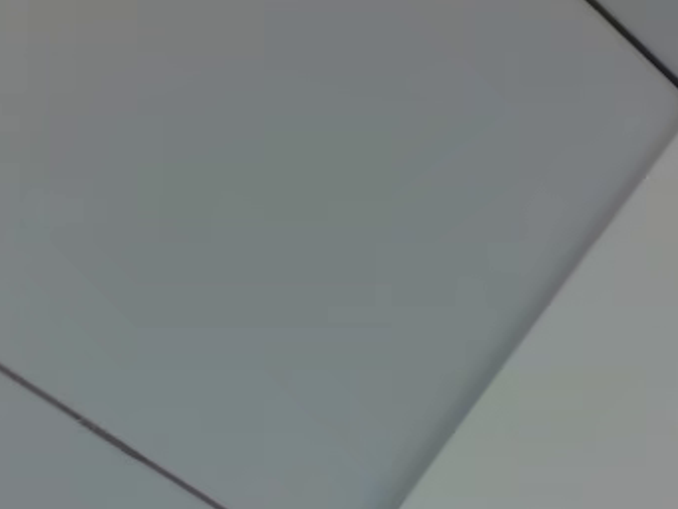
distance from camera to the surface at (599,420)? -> 68.5 centimetres.
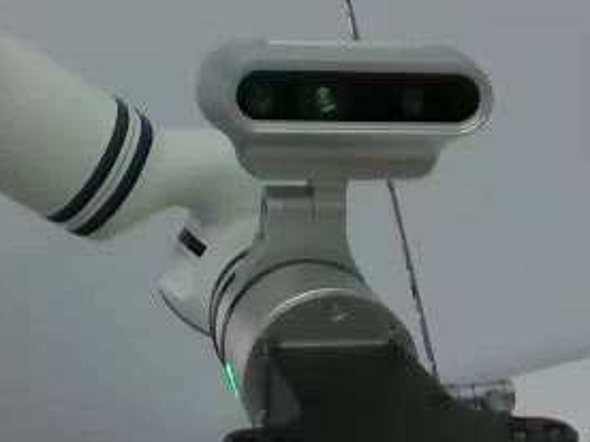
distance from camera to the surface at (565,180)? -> 85.9 centimetres.
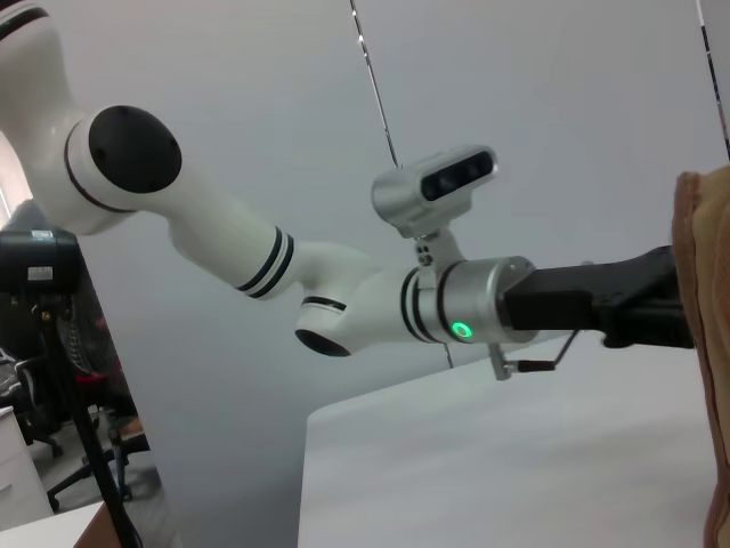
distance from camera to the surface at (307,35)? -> 81.3 centimetres.
